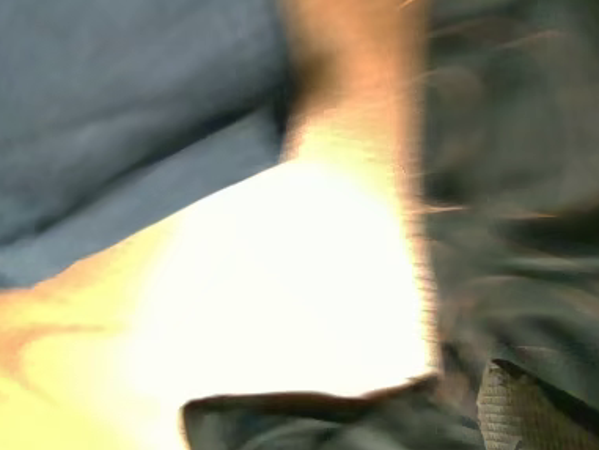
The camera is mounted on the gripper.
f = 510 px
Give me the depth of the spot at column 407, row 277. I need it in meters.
0.21

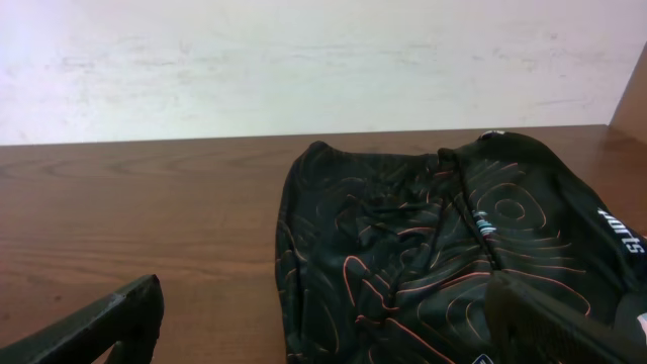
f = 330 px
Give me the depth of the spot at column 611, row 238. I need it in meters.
0.28

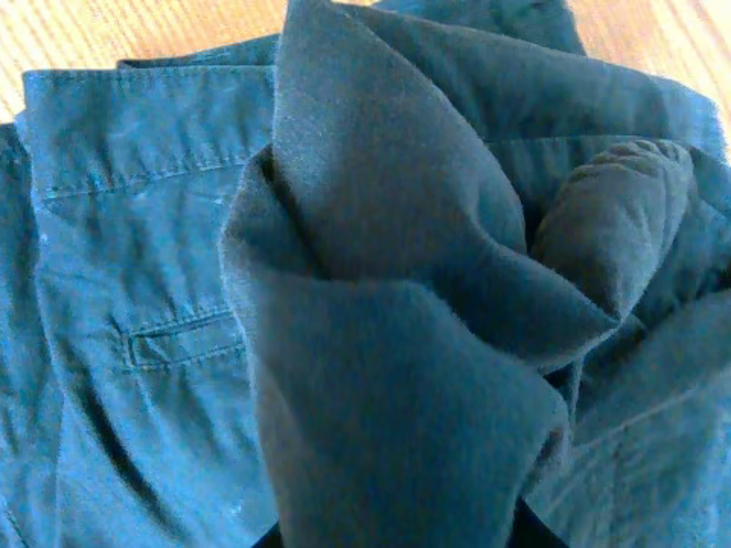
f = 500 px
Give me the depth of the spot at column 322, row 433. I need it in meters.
0.08

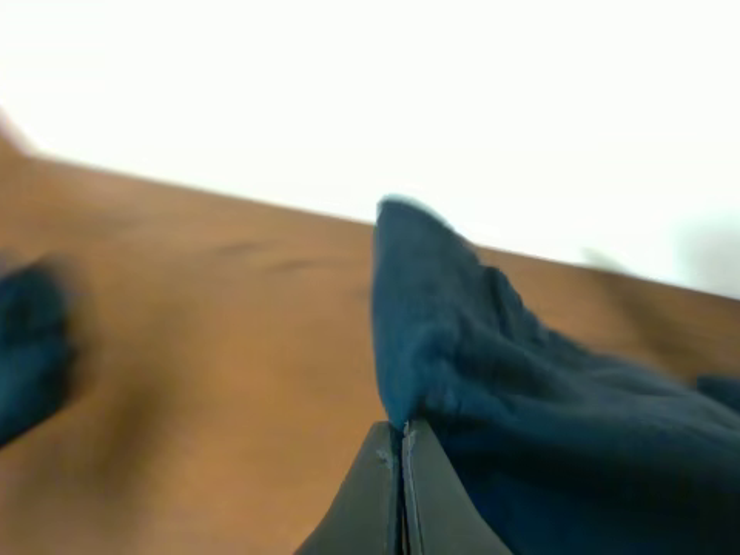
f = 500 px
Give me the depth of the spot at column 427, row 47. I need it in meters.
0.36

